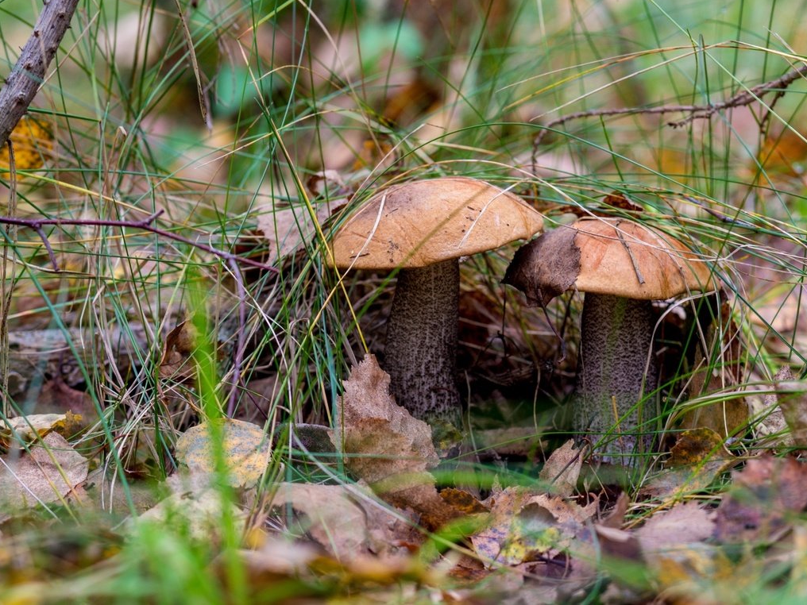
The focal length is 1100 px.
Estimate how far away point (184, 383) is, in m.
0.42
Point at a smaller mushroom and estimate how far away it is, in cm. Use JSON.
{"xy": [430, 274], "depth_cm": 44.1}
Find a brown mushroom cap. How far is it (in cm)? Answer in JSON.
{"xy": [432, 223], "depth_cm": 39.6}
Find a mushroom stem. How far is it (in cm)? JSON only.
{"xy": [615, 370], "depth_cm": 44.2}
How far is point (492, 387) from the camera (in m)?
0.49
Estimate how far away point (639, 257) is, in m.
0.40
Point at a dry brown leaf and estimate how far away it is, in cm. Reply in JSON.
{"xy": [388, 444], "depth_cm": 38.5}
